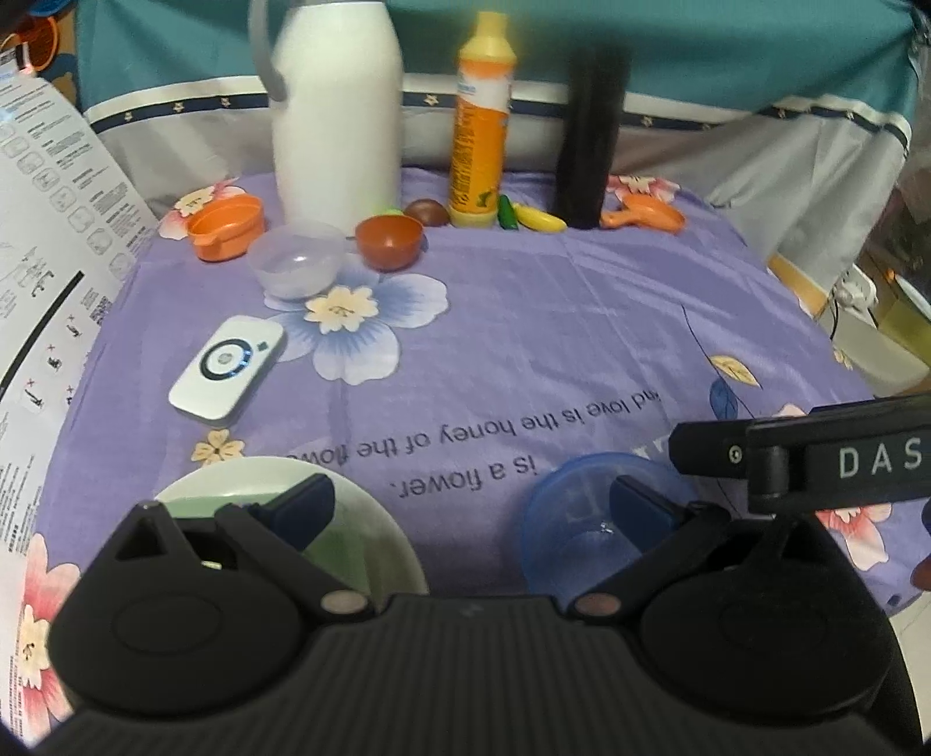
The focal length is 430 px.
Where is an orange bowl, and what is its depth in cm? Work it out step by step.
Pixel: (389, 242)
Edge pixels: (356, 243), (421, 243)
Apparent size = 421 - 356 = 65 px
Physical size: about 5.9 cm
Distance = focal length * physical size / apparent size = 430 * 5.9 / 65 = 39.0 cm
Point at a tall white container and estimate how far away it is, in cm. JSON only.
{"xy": [334, 79], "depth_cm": 31.3}
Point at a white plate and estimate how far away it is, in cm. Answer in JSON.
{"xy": [247, 478], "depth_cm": 22.3}
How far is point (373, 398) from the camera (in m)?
0.293
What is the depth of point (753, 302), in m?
0.423
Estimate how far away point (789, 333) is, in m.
0.394
